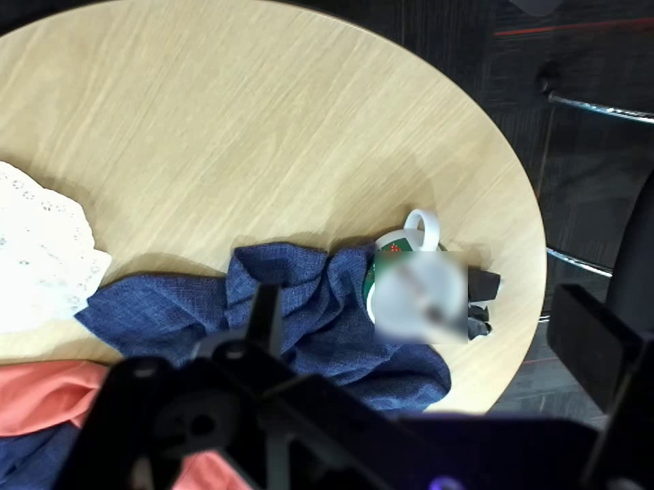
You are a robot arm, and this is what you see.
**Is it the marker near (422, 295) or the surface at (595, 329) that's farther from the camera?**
The marker near (422, 295).

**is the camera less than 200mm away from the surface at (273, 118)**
No.

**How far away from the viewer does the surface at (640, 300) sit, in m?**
1.118m.

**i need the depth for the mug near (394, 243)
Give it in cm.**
58.1cm.

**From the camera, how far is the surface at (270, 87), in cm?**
52.1cm.

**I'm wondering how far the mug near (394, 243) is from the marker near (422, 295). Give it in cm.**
7.9cm.

